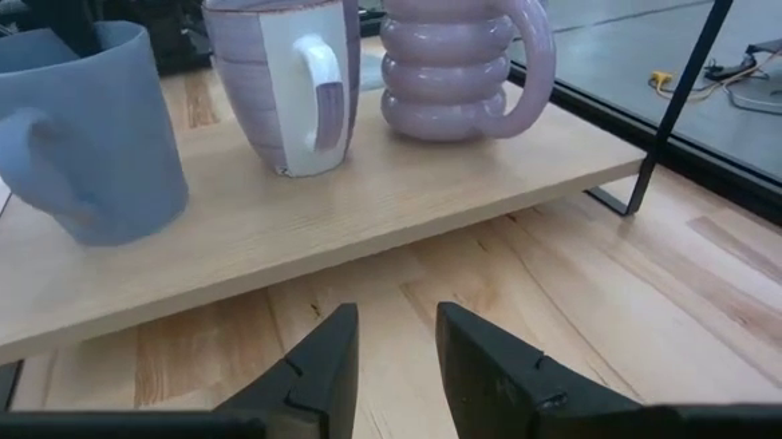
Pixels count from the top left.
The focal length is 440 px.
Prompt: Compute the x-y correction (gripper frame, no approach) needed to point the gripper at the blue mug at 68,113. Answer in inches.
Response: Left: 5.3 inches, up: 1.7 inches.

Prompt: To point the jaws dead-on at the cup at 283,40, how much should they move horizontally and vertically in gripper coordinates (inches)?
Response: Left: 1.8 inches, up: 2.9 inches.

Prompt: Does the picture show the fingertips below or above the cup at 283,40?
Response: Below.

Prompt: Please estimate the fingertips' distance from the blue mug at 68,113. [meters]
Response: Approximately 0.174 meters.

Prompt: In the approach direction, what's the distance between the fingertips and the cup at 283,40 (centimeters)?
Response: Approximately 14.1 centimeters.

